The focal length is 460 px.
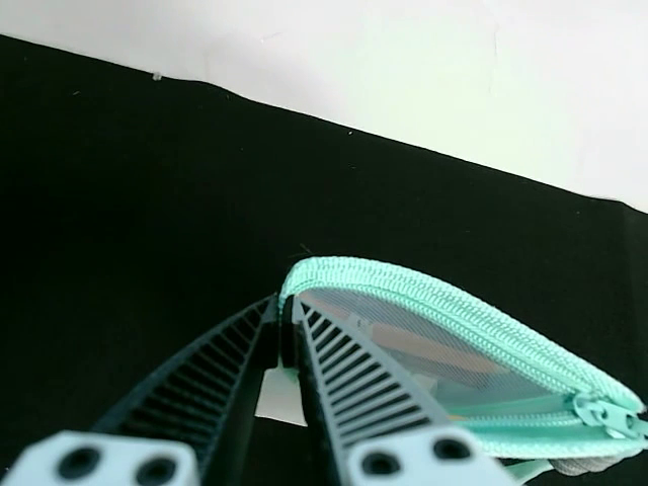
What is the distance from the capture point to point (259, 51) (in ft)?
0.965

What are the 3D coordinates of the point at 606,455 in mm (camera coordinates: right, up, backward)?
(92, -69, -147)

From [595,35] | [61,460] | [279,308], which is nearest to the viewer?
[61,460]

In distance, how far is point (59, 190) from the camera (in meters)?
0.249

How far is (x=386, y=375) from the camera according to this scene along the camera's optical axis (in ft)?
0.320

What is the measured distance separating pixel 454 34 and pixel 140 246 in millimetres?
245

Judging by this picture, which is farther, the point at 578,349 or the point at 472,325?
the point at 578,349

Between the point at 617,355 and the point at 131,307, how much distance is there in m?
0.280

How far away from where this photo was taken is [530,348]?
154 mm

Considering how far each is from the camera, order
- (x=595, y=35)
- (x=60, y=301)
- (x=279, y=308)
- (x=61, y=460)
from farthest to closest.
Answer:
(x=595, y=35) > (x=60, y=301) > (x=279, y=308) > (x=61, y=460)

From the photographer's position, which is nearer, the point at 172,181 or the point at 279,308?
the point at 279,308

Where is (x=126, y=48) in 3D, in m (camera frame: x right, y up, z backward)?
(-0.121, 0.118, -0.281)

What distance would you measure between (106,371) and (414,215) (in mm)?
189

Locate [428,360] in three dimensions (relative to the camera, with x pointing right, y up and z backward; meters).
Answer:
(0.038, -0.043, -0.166)

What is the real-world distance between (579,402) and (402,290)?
69mm

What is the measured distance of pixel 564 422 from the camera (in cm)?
15.1

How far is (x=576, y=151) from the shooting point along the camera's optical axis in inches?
11.96

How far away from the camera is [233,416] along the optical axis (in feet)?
0.319

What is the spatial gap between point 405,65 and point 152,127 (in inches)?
6.53

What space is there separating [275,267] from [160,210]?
2.81 inches

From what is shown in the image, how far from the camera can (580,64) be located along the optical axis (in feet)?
1.048

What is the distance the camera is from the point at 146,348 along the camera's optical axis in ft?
0.776

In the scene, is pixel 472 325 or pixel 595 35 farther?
pixel 595 35
